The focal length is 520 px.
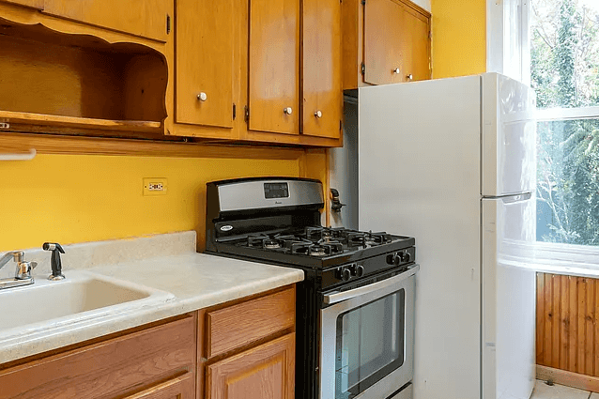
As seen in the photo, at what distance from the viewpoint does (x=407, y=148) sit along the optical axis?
253 centimetres

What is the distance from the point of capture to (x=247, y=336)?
69.3 inches

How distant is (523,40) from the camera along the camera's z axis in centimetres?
313

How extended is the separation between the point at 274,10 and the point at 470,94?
97 cm

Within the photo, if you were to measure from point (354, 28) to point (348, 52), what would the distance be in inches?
5.0

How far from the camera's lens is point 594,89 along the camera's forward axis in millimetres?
2867

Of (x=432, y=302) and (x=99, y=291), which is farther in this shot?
(x=432, y=302)

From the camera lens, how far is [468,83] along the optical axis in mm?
2318

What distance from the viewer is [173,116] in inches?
75.4

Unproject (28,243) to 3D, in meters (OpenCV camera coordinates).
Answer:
(-0.93, 0.15, 1.85)

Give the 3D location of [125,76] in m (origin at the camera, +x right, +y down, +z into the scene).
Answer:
(-0.70, -0.50, 2.11)

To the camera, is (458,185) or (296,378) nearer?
(296,378)

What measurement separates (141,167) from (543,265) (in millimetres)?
2311

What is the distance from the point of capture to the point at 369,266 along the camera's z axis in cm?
216

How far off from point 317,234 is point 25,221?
4.16ft

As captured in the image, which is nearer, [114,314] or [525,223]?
[114,314]

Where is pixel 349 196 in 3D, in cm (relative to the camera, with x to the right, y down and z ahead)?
(30, -2, 305)

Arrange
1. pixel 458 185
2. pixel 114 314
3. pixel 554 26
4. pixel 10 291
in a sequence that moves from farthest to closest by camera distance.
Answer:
pixel 554 26 > pixel 458 185 > pixel 10 291 > pixel 114 314

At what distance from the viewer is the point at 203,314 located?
1.62 metres

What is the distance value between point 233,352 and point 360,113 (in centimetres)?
148

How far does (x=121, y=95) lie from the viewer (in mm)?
2118

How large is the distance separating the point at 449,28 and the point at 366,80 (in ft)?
3.20

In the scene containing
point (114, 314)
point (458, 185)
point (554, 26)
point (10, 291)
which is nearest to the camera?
point (114, 314)
